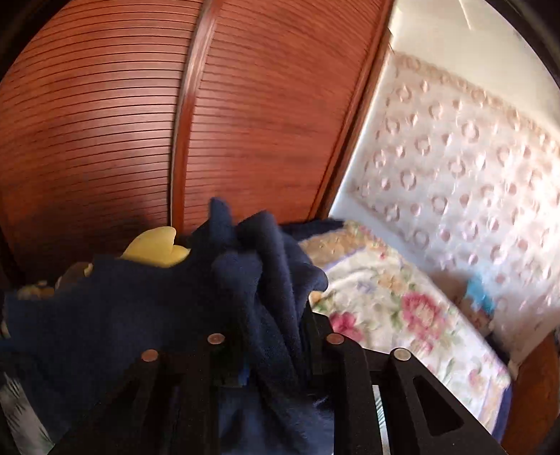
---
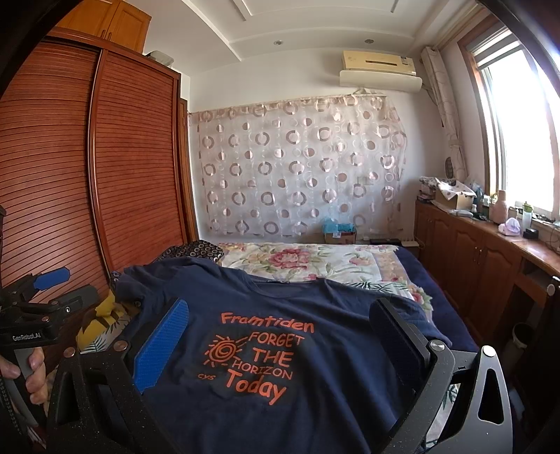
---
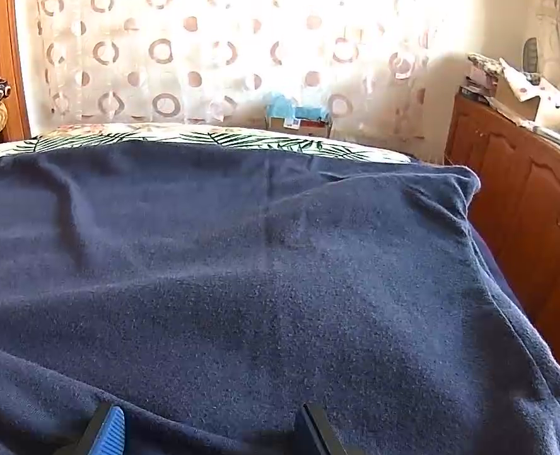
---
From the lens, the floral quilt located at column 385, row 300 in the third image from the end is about 72.8 cm away.
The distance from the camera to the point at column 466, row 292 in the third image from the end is 100.4 cm.
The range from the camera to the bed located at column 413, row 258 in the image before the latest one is 113.9 cm.
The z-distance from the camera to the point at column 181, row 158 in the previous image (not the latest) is 129.2 cm.
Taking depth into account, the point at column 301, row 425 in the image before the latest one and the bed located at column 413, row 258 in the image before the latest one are 125.5 cm apart.
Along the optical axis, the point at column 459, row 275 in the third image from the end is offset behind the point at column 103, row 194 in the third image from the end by 59.6 cm.
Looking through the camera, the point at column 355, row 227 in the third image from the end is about 110.7 cm away.
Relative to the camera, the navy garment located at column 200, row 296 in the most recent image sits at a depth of 15.3 cm.
